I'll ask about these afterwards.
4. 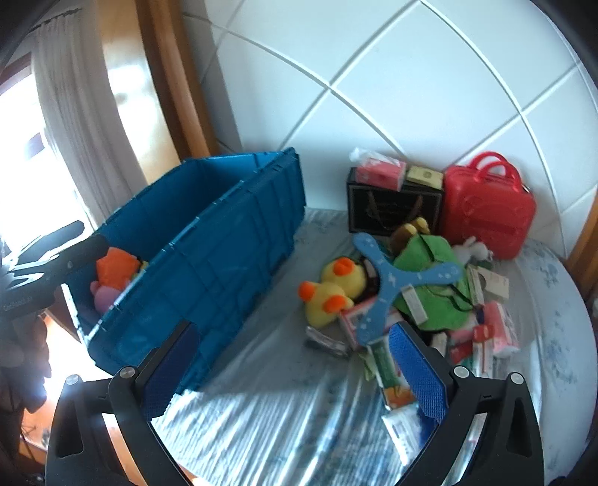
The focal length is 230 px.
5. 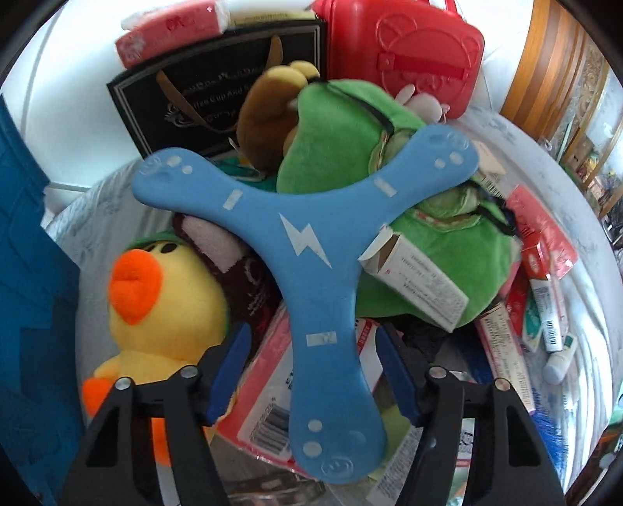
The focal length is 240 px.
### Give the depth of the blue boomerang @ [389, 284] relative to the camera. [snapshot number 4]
0.441 m

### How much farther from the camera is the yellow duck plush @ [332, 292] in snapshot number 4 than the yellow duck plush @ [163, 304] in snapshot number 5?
0.348 m

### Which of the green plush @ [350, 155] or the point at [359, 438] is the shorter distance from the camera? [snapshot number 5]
The point at [359, 438]

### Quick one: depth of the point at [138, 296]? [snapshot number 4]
0.244 m

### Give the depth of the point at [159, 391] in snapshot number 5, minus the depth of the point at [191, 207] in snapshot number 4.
-0.633 m

